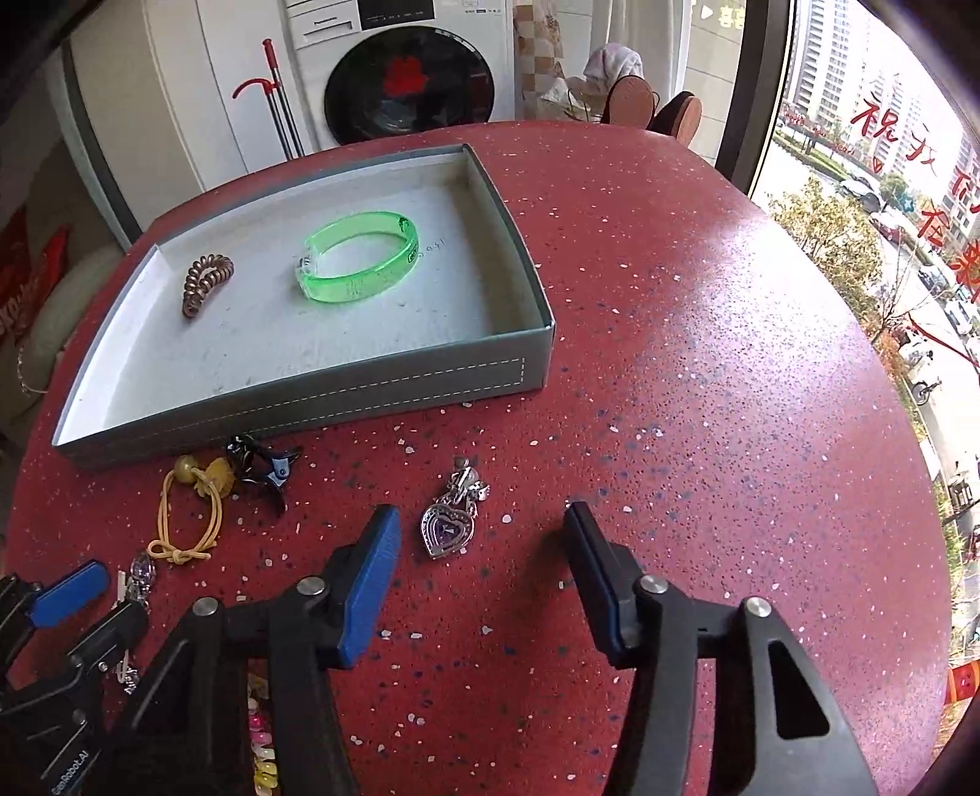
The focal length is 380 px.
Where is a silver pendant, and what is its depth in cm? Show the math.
Location: (447, 526)
Endpoints: (430, 556), (477, 474)
Size in the image = sqrt((477 - 430)**2 + (556 - 474)**2) = 95 px
True size ~ 3.3 cm
Depth = focal length * true size / size in the image = 380 * 3.3 / 95 = 13.2 cm
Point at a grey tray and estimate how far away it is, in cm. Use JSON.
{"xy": [267, 360], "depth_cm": 16.7}
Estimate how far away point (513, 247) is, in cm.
16.1
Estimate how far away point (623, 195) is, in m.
0.246
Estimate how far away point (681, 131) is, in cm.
55.1
